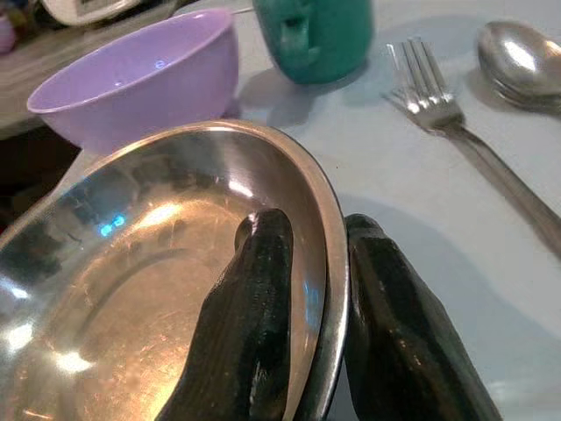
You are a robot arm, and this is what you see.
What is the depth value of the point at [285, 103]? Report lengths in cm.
Roughly 23.9 centimetres from the viewpoint.
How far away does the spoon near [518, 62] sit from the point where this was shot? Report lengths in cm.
The camera is 16.8 centimetres from the spoon near [518, 62].
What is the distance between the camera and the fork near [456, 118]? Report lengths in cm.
Roughly 16.7 centimetres from the viewpoint.
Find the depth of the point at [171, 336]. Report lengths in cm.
I'd estimate 13.2 centimetres.
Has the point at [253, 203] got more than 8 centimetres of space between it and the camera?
Yes
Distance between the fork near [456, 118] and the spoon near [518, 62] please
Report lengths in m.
It's about 0.041 metres.
